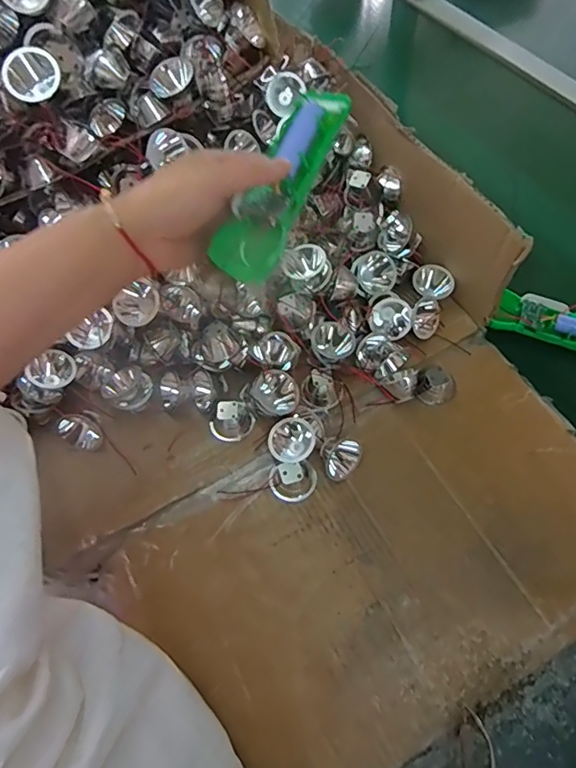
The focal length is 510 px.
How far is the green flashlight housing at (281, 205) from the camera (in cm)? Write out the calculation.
Edges: (342, 94), (230, 277)
True size ≈ 15.3 cm
Size in the image = sqrt((342 - 230)^2 + (277 - 94)^2) = 215 px
Depth = focal length * true size / size in the image = 510 * 15.3 / 215 = 36.3 cm
